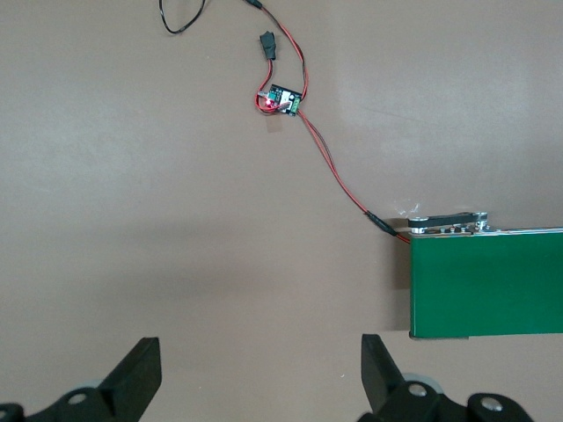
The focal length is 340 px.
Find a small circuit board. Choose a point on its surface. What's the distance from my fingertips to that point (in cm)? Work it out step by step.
Where the fingertips would meet: at (262, 343), depth ≈ 16.4 cm
Small circuit board: at (280, 96), depth ≈ 51.1 cm
Forward = object depth - fingertip depth = 51.1 - 16.4 = 34.7 cm
Right of the fingertips ≈ 0.4 cm
Down from the fingertips ≈ -24.1 cm
Straight-line distance = sqrt(forward^2 + right^2 + down^2) = sqrt(34.7^2 + 0.4^2 + (-24.1)^2) = 42.2 cm
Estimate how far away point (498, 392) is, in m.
0.57
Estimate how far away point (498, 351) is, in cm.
56.4
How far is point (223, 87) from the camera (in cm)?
52.5
